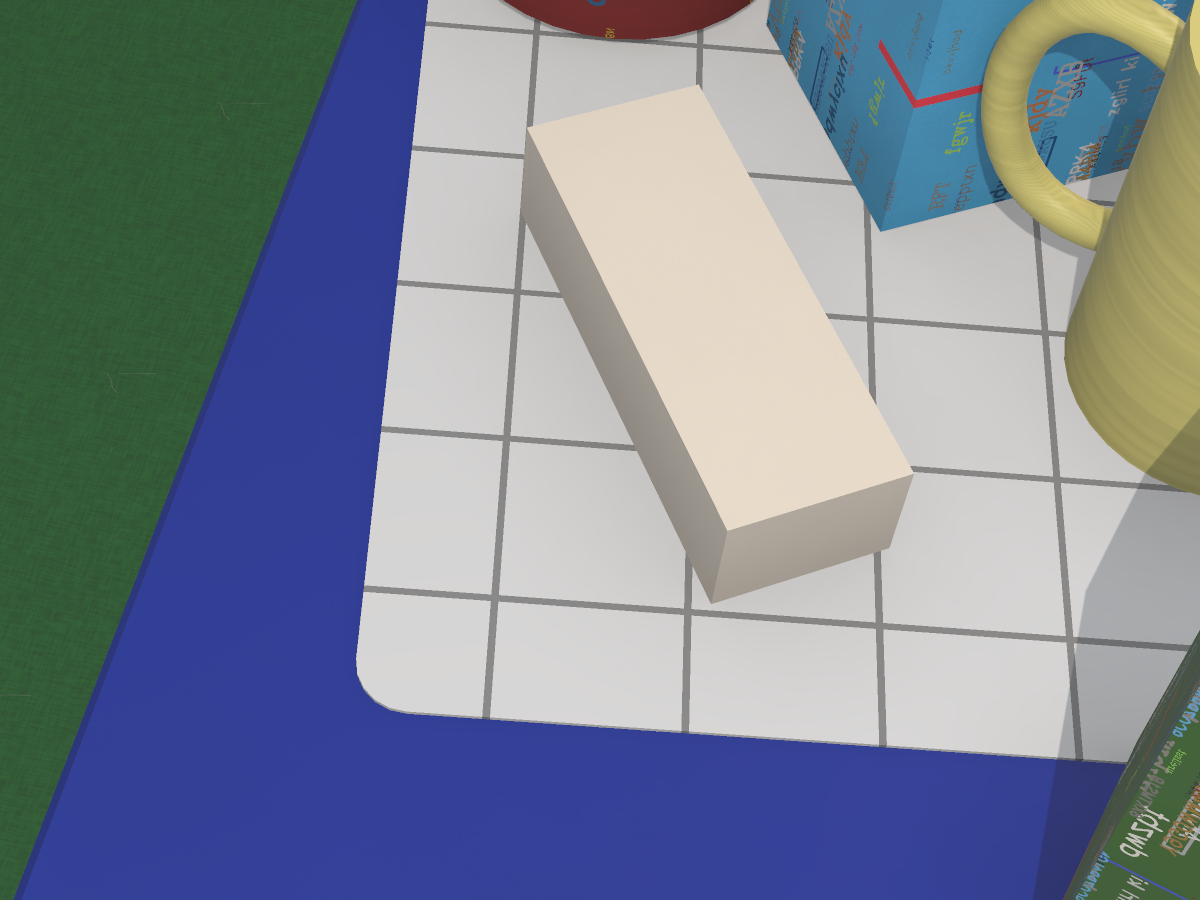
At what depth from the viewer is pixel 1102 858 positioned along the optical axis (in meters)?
0.405

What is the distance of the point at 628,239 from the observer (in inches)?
20.34

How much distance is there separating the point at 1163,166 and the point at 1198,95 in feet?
0.074

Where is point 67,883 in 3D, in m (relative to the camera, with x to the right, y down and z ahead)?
(-0.101, 0.082, 0.457)

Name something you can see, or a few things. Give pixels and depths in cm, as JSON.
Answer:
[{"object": "block", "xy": [711, 344], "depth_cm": 50.3}]

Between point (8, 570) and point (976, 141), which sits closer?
point (976, 141)

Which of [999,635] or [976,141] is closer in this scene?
[999,635]

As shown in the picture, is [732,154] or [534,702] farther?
[732,154]

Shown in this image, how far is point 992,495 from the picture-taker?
1.711 ft

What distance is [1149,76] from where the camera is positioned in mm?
547

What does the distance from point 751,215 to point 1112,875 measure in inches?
6.95

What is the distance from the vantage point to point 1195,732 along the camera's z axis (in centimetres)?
36.5

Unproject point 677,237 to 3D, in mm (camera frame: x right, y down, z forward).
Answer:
(17, -45, 518)

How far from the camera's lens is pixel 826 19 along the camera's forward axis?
1.829 feet

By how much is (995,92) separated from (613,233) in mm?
87

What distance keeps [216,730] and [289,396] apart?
82mm

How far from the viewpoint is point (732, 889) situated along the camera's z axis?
466 mm

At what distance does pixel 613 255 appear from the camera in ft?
1.686
